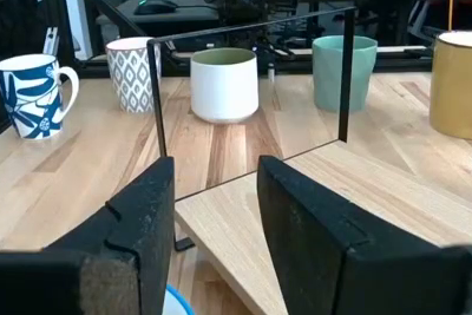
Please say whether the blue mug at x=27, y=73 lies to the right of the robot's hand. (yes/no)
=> no
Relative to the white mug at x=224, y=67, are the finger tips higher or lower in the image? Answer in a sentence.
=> In the image, the finger tips appear lower than the white mug at x=224, y=67.
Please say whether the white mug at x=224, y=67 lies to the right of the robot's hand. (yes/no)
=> yes
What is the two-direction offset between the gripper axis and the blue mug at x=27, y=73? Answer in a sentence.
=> The alignment correction needed for the blue mug at x=27, y=73 in the tool frame is 21.2cm to the left and 7.9cm down.
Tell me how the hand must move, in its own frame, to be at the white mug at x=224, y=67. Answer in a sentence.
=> Move 4.4cm to the right, 7.8cm down and 39.9cm forward.
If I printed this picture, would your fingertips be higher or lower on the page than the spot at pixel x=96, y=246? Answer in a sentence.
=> In the picture, the fingertips appear higher than the spot at pixel x=96, y=246.
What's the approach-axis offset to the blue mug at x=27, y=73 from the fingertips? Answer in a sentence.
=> I'd say 37.5cm.
